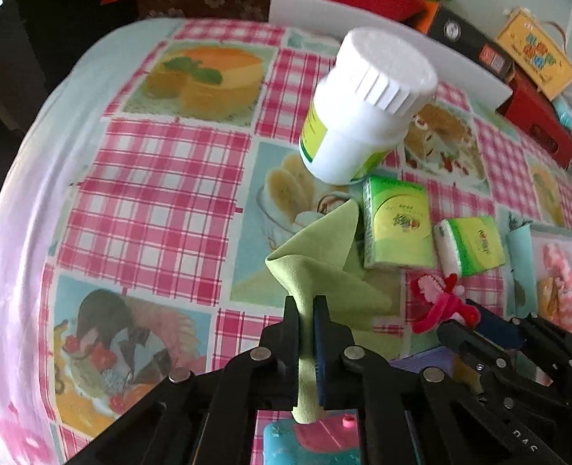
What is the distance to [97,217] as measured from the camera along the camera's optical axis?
14.4 centimetres

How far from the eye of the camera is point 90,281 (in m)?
0.13

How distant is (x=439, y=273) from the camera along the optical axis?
172 mm

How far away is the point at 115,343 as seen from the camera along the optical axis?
0.12 metres

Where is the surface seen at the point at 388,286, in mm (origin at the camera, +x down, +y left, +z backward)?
(37, -69, -163)

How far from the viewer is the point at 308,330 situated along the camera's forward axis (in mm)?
105

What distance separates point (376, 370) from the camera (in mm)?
64

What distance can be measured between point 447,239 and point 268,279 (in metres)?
0.13

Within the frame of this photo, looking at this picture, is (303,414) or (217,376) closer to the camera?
(217,376)

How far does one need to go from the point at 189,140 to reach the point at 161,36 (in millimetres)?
178

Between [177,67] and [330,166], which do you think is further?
[177,67]

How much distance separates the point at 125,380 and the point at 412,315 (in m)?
0.20

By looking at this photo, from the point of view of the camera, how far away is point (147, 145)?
0.544 ft

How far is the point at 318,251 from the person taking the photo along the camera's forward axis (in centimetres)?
15.7

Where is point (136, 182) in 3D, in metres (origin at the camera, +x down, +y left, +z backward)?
(-0.035, 0.105, -0.157)

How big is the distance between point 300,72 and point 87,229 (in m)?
0.22

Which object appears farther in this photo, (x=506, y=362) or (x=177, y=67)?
(x=177, y=67)

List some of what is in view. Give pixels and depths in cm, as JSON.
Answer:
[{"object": "teal pouch", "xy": [311, 457], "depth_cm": 7.8}, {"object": "light green cloth", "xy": [316, 272], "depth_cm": 12.9}]
